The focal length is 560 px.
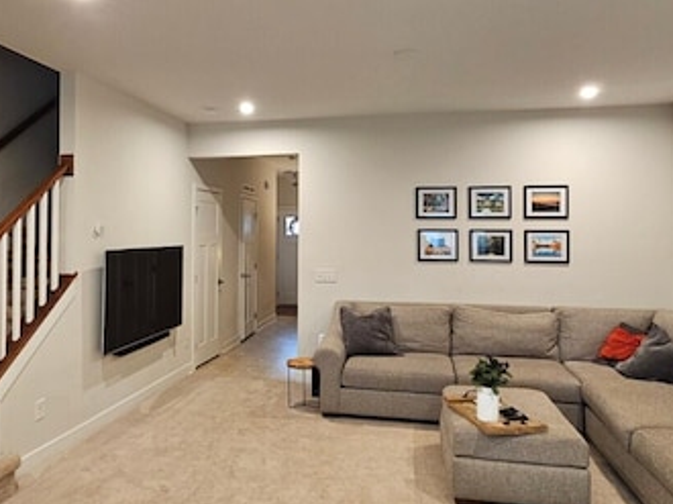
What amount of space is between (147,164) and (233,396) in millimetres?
2260

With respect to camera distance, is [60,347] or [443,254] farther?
[443,254]

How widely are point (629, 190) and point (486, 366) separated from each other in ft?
9.14

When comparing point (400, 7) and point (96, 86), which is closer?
point (400, 7)

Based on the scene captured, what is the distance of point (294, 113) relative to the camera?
17.6 feet

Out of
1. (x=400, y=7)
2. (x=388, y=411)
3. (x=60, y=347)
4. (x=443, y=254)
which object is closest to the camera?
(x=400, y=7)

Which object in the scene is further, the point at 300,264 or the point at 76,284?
the point at 300,264

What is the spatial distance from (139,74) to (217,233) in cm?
284

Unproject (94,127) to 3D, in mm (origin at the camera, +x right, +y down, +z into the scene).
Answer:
(-1844, -951, 4104)

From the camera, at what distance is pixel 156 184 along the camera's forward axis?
16.8ft

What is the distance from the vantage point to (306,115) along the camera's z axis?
5.47m

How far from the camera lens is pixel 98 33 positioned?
10.2ft

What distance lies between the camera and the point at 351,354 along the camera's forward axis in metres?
4.86

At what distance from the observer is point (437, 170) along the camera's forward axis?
18.1 ft

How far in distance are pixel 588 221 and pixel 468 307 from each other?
4.41 feet

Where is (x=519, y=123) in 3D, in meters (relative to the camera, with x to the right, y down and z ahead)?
(1.69, -1.22, 5.37)

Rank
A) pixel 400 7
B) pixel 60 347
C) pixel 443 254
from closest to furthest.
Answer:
pixel 400 7 → pixel 60 347 → pixel 443 254

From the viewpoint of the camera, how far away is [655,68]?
13.1 feet

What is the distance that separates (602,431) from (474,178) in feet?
8.09

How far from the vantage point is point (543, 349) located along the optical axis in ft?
16.4

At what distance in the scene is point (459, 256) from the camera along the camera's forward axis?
5.50 metres

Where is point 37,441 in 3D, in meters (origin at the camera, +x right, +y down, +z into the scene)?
(-1.93, 1.21, 3.54)

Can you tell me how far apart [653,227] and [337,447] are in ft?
11.3
